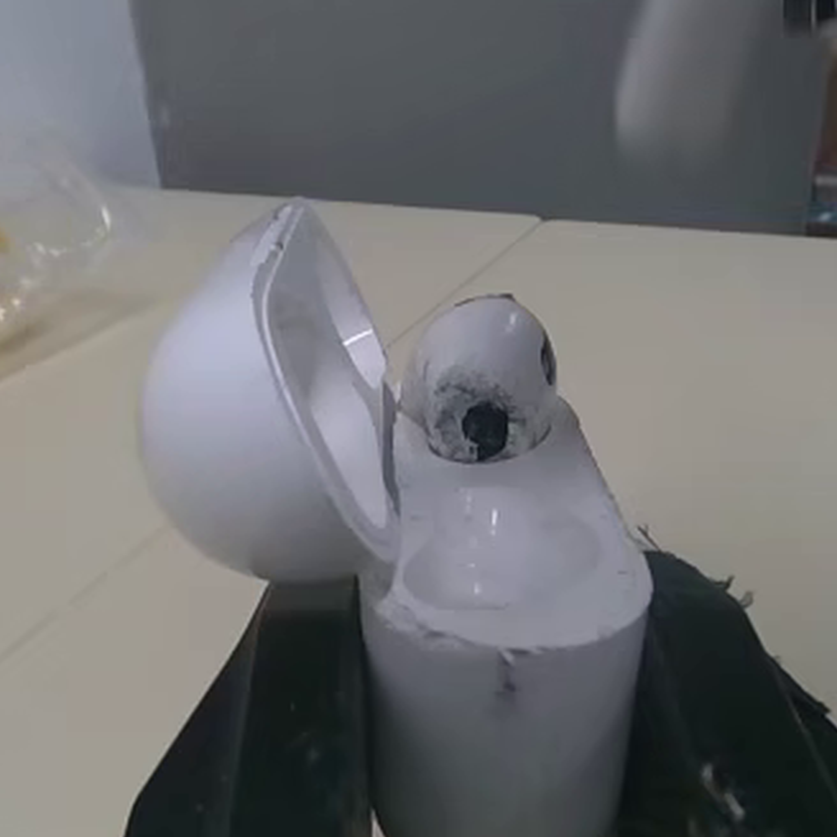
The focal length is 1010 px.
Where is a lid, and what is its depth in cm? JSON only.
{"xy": [266, 391], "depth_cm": 6.4}
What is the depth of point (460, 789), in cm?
6.9
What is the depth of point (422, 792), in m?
0.071
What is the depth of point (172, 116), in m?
0.900
